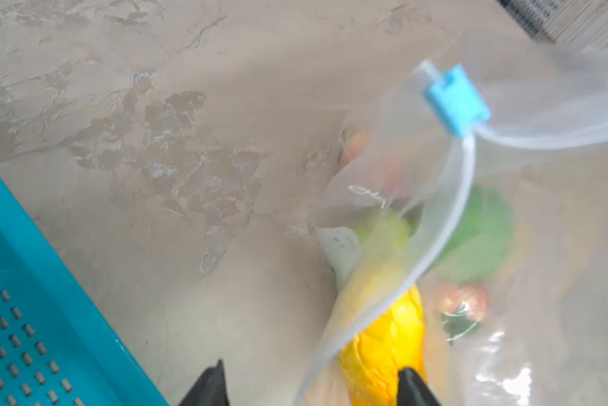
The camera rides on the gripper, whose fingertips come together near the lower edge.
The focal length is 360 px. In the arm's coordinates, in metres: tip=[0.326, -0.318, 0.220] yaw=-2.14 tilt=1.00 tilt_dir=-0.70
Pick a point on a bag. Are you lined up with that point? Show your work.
Bag: pixel (584, 322)
Spot straight below the gripper: (253, 400)
Offset right in the picture ~ 0.316 m
Offset up in the picture ~ 0.060 m
Picture right, in the arm's axes = (cos(yaw), sin(yaw)) = (cos(-2.14), sin(-2.14)) = (-0.539, -0.842)
Picture up, in the arm's axes = (-sin(yaw), cos(yaw)) = (0.842, -0.539)
Move = offset right * picture right + offset up * picture up = 0.316 * (-0.539, -0.842) + 0.060 * (0.842, -0.539) = (-0.120, -0.298) m
Goal = tip + move = (0.326, -0.318) + (-0.120, -0.298) = (0.206, -0.616) m
Distance to move = sqrt((-0.120)**2 + (-0.298)**2) = 0.321 m
Lined up (within 0.02 m)? 0.321 >= 0.02, so no
